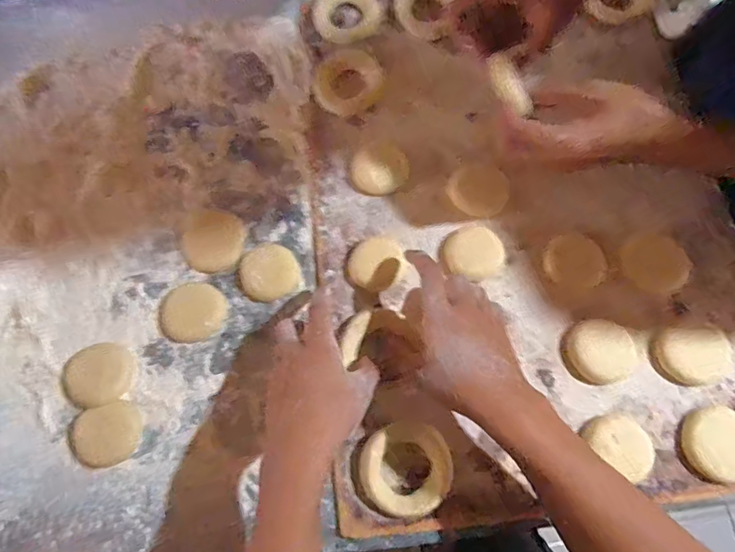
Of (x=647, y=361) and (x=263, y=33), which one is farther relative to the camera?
(x=263, y=33)

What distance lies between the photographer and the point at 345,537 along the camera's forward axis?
416mm

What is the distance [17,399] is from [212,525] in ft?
0.69

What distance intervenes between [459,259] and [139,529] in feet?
1.24

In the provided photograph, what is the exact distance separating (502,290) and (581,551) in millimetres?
226

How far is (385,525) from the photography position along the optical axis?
419mm

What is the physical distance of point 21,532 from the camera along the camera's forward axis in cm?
41.2

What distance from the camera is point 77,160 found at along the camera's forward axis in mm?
511

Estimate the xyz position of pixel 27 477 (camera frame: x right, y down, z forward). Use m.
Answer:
(-0.298, 0.176, 0.422)

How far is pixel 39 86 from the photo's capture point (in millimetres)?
538

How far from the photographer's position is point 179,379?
457 millimetres

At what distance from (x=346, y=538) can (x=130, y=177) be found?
1.367 ft

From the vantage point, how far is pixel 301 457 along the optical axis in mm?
346

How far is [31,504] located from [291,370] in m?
0.27

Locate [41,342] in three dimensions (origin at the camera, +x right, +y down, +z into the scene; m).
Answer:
(-0.313, 0.063, 0.457)

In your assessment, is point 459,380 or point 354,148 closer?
point 459,380

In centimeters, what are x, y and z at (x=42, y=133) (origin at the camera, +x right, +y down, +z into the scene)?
(-35.8, -15.6, 51.9)

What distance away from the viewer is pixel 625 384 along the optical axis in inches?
17.69

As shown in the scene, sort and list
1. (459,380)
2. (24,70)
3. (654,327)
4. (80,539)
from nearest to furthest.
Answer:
1. (459,380)
2. (80,539)
3. (654,327)
4. (24,70)

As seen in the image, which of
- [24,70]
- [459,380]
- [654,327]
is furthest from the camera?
[24,70]

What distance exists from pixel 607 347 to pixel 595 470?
150mm

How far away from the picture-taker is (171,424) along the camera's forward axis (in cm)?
44.5
